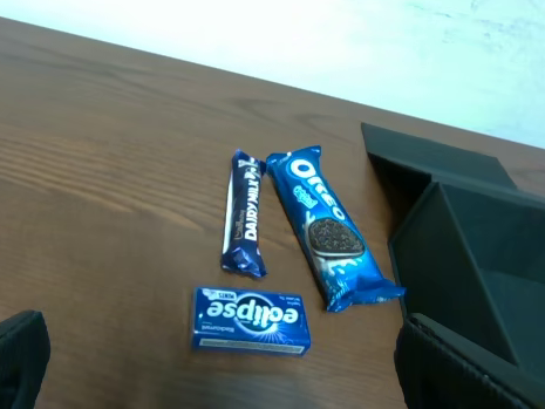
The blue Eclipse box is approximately 3.9 centimeters in width.
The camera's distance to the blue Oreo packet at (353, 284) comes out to 27.0 centimeters.
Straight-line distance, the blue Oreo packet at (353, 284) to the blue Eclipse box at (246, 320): 8.4 centimeters.
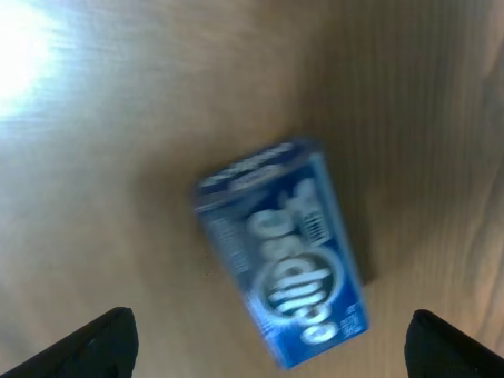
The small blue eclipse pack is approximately 3.7 centimeters in width.
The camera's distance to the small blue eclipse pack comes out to 10.1 centimeters.
